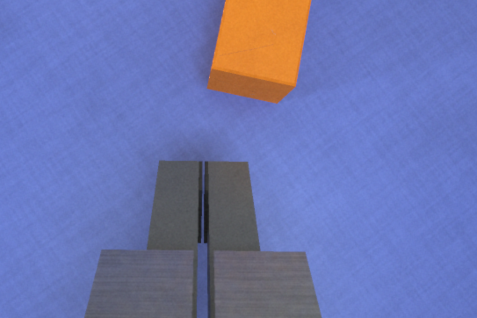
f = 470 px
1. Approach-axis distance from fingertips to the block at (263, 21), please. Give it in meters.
0.041 m from the fingertips.
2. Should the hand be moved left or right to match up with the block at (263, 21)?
right
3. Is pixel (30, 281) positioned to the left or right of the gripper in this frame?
Left, I think.
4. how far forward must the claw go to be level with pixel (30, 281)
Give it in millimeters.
5 mm more.
